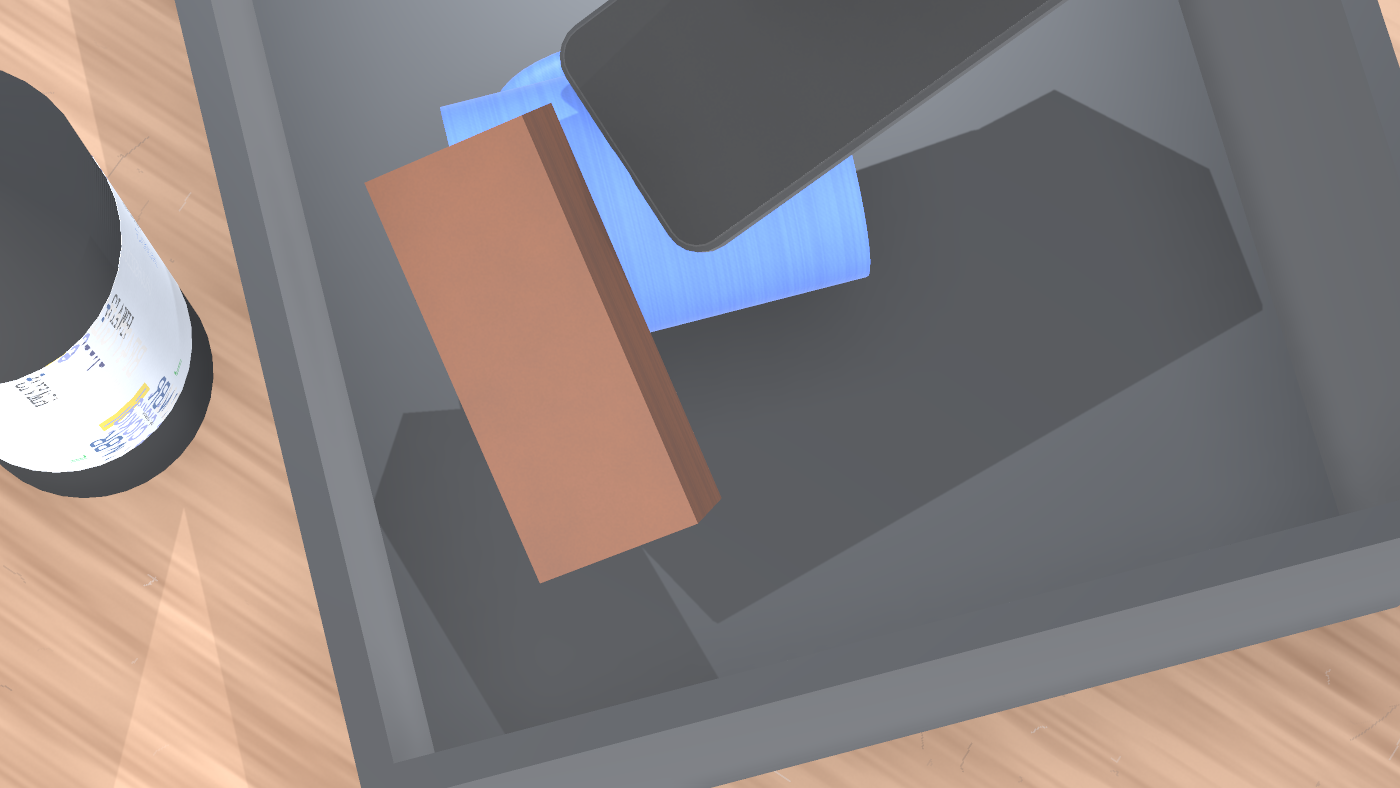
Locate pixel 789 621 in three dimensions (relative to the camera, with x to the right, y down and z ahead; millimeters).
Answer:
(27, 68, 934)

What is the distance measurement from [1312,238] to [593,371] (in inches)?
8.37

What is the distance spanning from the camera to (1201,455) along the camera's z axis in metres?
0.945

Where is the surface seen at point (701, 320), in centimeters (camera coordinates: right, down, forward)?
(0.0, -2.3, 95.5)

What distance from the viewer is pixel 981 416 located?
94.8cm

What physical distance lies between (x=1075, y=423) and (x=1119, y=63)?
0.382 ft

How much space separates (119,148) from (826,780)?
0.968 ft

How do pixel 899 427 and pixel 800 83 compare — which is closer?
pixel 800 83

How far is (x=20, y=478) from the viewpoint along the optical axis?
942 mm

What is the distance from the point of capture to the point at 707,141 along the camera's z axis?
2.853ft

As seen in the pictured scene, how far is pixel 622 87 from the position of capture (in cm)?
87.6

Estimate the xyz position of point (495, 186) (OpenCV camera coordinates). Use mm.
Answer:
(-55, -56, 840)

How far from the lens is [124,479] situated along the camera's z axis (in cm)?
93.4

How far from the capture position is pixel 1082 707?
3.054 feet

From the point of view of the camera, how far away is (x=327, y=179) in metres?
0.966

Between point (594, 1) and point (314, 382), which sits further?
point (594, 1)

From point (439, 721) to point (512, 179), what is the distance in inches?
7.16

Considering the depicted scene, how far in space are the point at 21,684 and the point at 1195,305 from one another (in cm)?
37.5

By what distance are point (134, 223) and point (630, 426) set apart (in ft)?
0.478

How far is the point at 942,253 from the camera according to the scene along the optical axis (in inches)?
37.77

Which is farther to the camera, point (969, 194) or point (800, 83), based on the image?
point (969, 194)
